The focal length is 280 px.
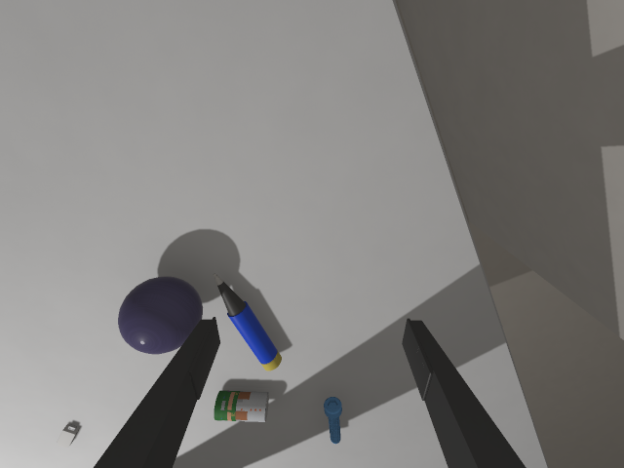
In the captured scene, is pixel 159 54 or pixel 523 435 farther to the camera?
pixel 523 435

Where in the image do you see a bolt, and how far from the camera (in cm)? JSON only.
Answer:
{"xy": [333, 414], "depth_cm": 28.0}

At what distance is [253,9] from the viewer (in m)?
0.156

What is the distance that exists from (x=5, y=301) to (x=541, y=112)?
0.759 meters

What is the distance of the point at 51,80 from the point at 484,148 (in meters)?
0.838

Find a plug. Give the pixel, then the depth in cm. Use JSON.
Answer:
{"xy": [67, 435], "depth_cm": 31.7}

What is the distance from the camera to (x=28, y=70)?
0.170 meters

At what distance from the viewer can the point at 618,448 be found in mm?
1757

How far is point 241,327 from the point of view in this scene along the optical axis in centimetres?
23.2

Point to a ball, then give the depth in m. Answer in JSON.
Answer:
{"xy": [159, 315], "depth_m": 0.188}

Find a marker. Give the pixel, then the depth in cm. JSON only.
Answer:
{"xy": [249, 327], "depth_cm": 23.4}

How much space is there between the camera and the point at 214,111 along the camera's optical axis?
179 mm

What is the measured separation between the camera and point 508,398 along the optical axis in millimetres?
296

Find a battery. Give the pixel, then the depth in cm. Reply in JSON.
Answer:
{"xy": [241, 406], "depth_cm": 27.3}

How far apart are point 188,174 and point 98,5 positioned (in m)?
0.100

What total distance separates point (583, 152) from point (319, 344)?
51.2 cm

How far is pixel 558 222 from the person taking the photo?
581 mm

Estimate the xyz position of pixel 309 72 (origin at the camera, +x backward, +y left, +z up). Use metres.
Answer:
(-0.169, 0.001, 0.098)

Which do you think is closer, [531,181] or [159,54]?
[159,54]

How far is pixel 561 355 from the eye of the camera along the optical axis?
141.4cm

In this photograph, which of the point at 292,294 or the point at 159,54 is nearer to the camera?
the point at 159,54

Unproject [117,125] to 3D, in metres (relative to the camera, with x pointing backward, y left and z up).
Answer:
(-0.183, 0.127, 0.071)
